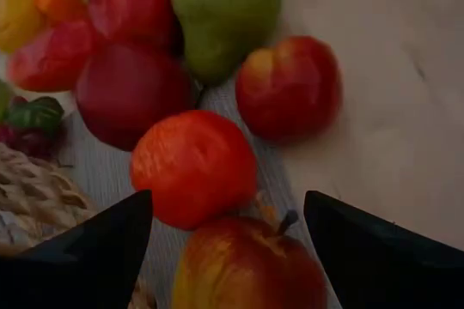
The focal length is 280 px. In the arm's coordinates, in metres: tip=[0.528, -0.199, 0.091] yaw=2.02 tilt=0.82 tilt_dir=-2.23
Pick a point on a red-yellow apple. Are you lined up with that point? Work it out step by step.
Red-yellow apple: pixel (249, 266)
Spot straight below the gripper: (281, 227)
Offset right in the image ≈ -0.002 m
Offset up in the image ≈ -0.023 m
Image right, in the arm's axes = (cos(yaw), sin(yaw)) = (cos(2.02), sin(2.02)) = (-0.434, 0.901)
Image up, in the arm's axes = (-sin(yaw), cos(yaw)) = (-0.901, -0.434)
Move = offset right · image right + offset up · image up = -0.002 · (-0.434, 0.901) + (-0.023) · (-0.901, -0.434) = (0.022, 0.008) m
New position = tip + move = (0.528, -0.199) + (0.022, 0.008) = (0.550, -0.191) m
Length of the move = √(0.022² + 0.008²) = 0.023 m
Lined up (within 0.02 m)? 0.023 ≥ 0.02, so no
